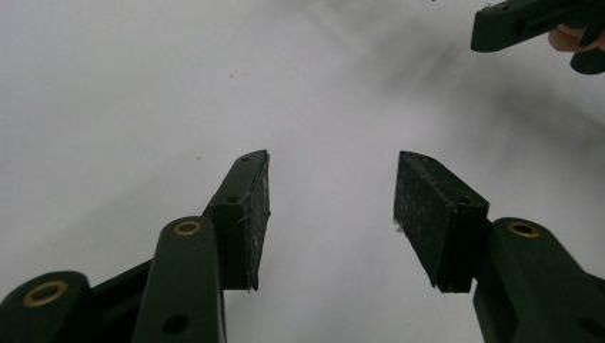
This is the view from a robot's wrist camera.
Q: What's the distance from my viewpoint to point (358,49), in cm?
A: Depth: 23.6 centimetres.
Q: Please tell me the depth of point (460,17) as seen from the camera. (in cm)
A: I'd estimate 29.9 centimetres.
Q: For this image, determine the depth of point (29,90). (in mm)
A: It's roughly 148 millimetres from the lens.
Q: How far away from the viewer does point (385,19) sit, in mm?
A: That's 264 millimetres.
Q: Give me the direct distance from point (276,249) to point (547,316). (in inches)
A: My estimate is 4.6 inches.
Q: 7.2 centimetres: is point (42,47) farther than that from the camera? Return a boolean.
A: True
